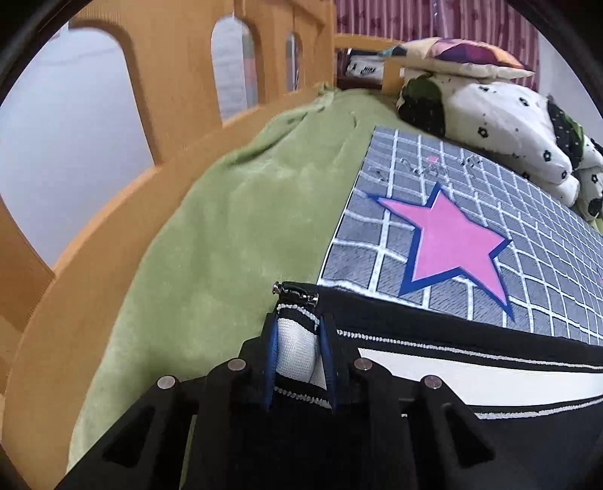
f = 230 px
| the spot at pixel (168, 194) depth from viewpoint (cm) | 18.4 |
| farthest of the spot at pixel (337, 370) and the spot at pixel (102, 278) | spot at pixel (102, 278) |
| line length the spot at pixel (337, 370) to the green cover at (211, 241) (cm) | 14.1 |
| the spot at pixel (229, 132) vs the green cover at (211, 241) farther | spot at pixel (229, 132) |
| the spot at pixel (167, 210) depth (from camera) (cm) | 18.6 |
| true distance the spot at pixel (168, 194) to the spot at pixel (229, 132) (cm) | 12.4 |
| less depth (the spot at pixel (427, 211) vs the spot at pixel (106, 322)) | spot at pixel (106, 322) |
